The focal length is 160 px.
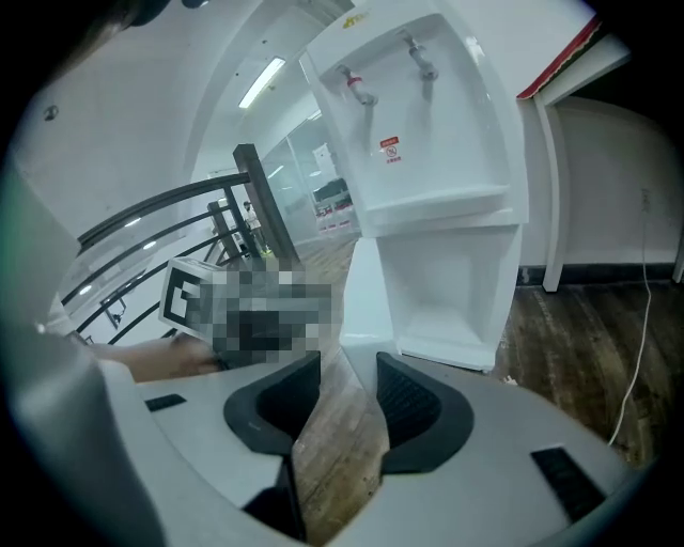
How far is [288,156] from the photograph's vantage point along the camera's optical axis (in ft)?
9.36

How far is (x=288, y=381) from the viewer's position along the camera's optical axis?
6.9cm

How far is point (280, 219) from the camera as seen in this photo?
4.256 ft

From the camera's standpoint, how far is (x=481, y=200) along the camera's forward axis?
0.565 feet

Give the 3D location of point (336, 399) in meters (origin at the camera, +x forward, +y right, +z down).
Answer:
(0.416, -0.022, 0.366)

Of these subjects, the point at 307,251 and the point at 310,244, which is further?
the point at 310,244

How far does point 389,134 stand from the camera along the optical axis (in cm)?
22.0

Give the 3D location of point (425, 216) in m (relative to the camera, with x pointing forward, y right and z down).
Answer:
(0.234, 0.132, -0.098)

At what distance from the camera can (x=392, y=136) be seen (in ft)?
0.72

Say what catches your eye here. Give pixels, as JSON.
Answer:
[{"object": "open cabinet", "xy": [460, 288]}]

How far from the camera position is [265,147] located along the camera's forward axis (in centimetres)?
293.9

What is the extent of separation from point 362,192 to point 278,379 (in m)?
0.31

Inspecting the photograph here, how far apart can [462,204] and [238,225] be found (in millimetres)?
1287

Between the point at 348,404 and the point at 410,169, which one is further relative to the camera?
the point at 348,404

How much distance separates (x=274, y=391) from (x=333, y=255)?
185.1cm

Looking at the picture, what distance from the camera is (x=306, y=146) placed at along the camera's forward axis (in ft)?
8.47

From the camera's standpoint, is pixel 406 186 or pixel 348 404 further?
pixel 348 404

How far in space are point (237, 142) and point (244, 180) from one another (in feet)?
11.04
